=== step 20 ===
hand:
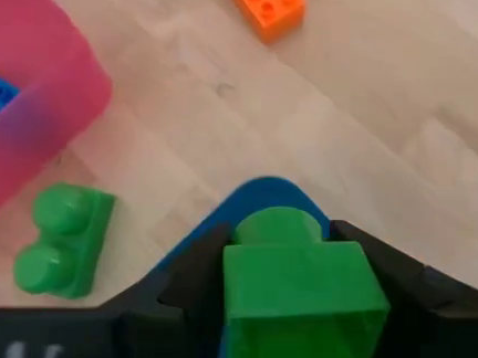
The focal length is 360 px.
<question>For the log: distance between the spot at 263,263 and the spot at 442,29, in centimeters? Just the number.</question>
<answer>22</answer>
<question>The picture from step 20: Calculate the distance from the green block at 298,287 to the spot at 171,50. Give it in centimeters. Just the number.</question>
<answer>21</answer>
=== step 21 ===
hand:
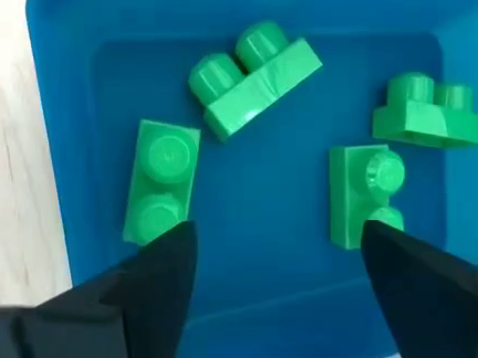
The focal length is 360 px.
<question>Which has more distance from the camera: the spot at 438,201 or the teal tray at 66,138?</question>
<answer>spot at 438,201</answer>
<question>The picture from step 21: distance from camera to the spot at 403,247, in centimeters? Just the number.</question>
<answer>8</answer>
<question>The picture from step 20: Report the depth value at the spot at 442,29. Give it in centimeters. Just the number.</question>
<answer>22</answer>
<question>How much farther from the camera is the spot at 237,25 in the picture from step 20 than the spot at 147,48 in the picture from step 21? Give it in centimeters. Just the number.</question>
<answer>5</answer>
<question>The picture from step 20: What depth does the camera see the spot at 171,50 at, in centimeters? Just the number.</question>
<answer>24</answer>
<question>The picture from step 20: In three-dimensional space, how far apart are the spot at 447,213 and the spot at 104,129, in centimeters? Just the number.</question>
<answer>21</answer>
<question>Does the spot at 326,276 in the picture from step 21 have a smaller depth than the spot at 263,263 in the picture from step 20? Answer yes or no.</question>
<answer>No.</answer>
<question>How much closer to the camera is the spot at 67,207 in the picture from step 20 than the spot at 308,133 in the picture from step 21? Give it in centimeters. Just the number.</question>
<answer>3</answer>
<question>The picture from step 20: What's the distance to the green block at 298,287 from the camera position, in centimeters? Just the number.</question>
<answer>7</answer>
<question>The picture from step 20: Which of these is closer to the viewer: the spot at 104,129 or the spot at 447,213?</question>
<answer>spot at 447,213</answer>
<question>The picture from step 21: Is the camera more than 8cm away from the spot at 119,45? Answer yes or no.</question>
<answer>Yes.</answer>
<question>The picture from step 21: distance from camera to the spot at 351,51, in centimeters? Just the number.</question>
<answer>22</answer>
